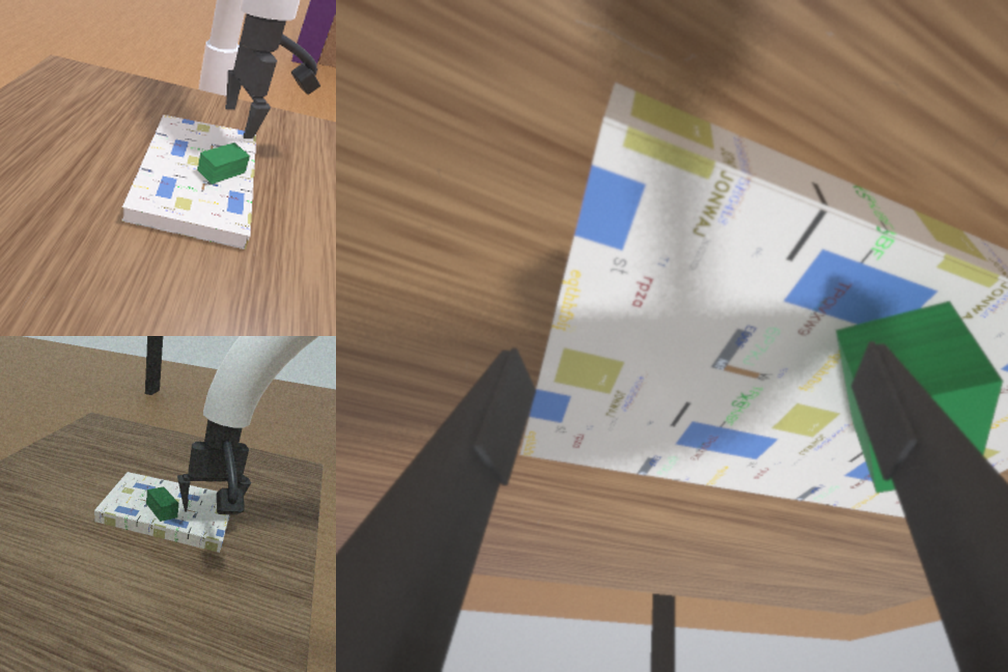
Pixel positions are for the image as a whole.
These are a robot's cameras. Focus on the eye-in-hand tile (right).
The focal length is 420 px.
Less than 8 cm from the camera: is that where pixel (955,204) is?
Nope
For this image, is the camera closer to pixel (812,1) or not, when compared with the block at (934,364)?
Yep
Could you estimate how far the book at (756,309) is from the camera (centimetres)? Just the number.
13.8
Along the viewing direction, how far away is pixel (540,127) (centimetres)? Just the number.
12.2
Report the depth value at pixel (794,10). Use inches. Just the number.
4.0
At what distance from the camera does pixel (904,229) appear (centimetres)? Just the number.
12.3
